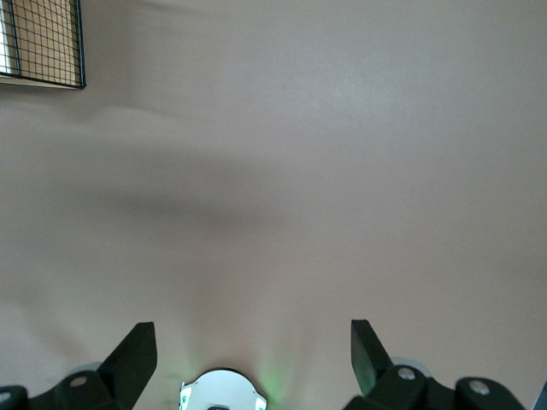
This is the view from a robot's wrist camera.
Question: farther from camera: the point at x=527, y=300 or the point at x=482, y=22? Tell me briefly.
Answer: The point at x=527, y=300, by depth.

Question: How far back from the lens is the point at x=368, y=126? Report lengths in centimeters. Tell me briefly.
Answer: Somewhere near 57.8 cm.

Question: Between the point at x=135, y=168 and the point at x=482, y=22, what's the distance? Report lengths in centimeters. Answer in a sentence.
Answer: It's about 63.9 cm.

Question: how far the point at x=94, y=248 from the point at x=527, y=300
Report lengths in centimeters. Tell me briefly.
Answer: Around 86.5 cm.

